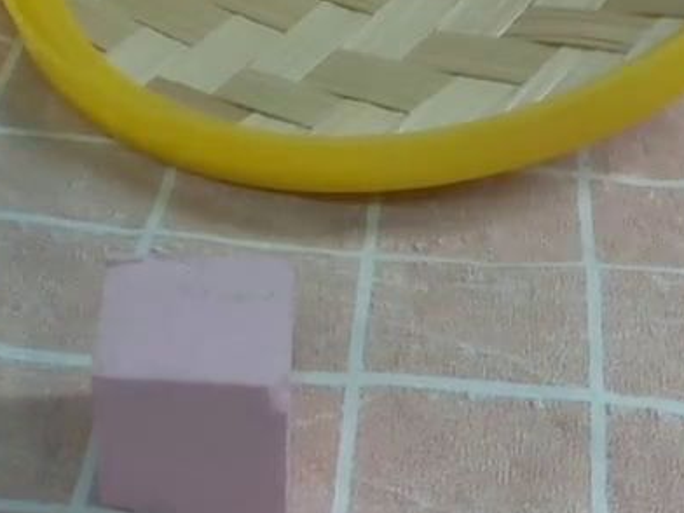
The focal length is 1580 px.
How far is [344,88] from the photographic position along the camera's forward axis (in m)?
0.388

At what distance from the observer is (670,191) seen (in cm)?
37.4

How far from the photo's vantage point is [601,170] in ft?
1.247

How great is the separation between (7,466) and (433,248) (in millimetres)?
111

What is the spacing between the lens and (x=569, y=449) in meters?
0.305

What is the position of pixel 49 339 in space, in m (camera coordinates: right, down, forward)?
(-0.060, 0.017, 0.325)

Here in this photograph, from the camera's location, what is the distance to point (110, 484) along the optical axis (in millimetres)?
282

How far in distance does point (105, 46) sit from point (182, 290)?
140mm

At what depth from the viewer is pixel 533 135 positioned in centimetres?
34.9

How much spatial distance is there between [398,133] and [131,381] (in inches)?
4.54

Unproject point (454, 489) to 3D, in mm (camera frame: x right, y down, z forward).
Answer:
(21, 44, 297)

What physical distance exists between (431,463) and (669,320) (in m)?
0.067

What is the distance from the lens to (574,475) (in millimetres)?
300

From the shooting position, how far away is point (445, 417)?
0.311 m

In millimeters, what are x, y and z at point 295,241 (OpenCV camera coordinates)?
(-10, -3, 353)

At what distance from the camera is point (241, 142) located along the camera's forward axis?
361 mm
